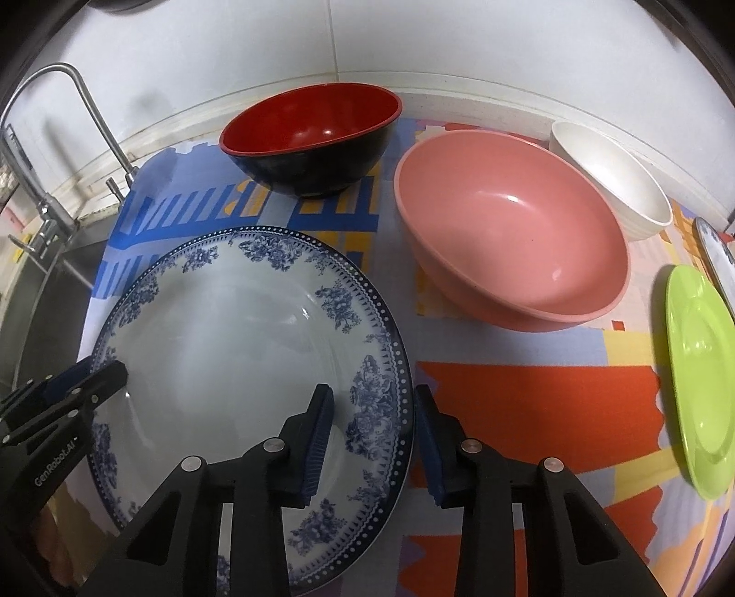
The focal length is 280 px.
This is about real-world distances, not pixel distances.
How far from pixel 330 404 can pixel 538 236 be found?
0.473 feet

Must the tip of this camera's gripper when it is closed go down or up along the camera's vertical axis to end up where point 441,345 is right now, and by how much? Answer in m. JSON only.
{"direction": "up", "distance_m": 0.023}

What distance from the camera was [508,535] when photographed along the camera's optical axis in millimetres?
42

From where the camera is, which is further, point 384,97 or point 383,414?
point 384,97

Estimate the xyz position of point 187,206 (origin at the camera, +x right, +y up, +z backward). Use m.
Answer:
(-0.161, 0.096, -0.195)

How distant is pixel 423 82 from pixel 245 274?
227 mm

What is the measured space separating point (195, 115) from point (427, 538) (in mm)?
401

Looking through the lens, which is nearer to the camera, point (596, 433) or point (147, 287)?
point (596, 433)

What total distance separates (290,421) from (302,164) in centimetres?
11.6

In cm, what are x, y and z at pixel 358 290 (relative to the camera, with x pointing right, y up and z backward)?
(-0.6, 1.2, -13.1)

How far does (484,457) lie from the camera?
68 mm

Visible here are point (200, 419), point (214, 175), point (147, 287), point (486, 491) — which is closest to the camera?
point (486, 491)

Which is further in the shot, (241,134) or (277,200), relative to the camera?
(277,200)

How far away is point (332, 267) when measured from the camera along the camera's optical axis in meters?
0.14

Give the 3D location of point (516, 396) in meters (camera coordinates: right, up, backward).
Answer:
(0.069, -0.038, -0.119)

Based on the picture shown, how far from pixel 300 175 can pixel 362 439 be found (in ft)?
0.43

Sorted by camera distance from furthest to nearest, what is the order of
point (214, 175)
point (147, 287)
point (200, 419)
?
point (214, 175) → point (147, 287) → point (200, 419)

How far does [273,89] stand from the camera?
19.7 cm

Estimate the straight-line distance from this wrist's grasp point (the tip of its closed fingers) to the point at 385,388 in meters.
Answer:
0.02

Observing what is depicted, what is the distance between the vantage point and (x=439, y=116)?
20.8 centimetres

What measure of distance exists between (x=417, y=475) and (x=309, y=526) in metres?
0.05

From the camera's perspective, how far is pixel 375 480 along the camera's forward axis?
9.5 centimetres

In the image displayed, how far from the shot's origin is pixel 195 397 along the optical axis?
123 mm

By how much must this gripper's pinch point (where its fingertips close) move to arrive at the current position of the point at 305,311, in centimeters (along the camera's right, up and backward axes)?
(-3.3, 3.9, -0.6)

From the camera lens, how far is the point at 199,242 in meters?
0.15

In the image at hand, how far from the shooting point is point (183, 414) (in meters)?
0.12

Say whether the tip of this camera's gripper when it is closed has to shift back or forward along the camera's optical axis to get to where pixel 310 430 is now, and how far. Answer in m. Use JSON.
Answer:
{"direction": "back", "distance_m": 0.045}
